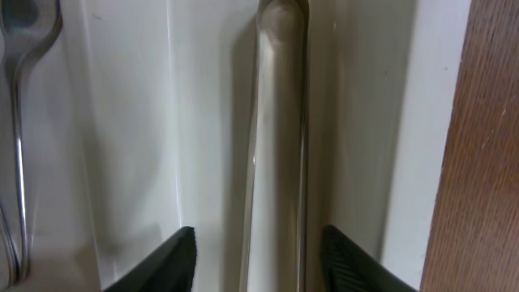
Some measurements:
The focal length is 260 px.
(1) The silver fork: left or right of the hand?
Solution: Left
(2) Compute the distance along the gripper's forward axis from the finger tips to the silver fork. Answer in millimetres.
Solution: Around 54 mm
